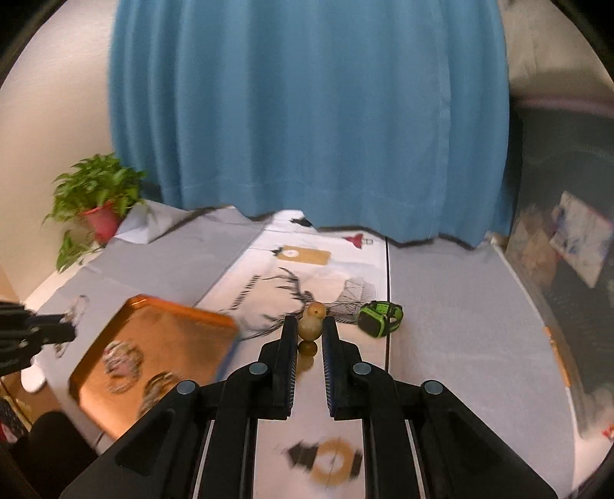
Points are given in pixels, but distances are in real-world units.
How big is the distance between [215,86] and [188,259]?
49.1 centimetres

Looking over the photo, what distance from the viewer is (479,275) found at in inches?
17.03

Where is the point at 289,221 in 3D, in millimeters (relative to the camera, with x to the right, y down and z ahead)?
(-53, -106, 664)

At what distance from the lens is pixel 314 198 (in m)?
0.549

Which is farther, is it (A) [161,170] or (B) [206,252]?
(A) [161,170]

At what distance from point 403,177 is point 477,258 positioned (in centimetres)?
29.1

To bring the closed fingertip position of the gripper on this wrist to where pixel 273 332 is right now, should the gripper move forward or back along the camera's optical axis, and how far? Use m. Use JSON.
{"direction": "forward", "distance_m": 0.204}

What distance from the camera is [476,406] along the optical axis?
0.201 m

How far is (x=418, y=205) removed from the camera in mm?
458

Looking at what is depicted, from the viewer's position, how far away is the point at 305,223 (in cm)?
65.3

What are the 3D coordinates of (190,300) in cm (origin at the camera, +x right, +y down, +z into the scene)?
(-21.4, 7.6, 39.0)

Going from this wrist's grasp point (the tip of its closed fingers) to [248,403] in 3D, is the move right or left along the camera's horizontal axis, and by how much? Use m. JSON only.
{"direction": "left", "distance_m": 0.018}

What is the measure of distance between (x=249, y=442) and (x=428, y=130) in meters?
0.511

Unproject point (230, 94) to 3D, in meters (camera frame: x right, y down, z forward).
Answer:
(-0.208, -0.441, 0.495)

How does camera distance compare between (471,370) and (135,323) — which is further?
(135,323)

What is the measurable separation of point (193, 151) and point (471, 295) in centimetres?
78.9

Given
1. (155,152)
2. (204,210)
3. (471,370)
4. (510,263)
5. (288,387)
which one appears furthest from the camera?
(204,210)

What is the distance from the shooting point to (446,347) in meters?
0.291

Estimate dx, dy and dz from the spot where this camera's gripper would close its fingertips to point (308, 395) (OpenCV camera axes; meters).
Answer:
(-0.001, 0.126, 0.120)

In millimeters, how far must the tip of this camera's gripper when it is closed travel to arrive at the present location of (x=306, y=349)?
17

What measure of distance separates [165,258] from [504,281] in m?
0.818

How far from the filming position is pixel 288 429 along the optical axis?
211 mm

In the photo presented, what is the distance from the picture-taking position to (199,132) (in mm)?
562

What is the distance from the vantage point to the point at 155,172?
65.8 centimetres

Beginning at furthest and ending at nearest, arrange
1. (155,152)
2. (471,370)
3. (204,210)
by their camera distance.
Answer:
(204,210)
(155,152)
(471,370)

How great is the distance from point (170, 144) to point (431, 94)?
72.9cm

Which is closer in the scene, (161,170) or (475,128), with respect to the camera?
(475,128)
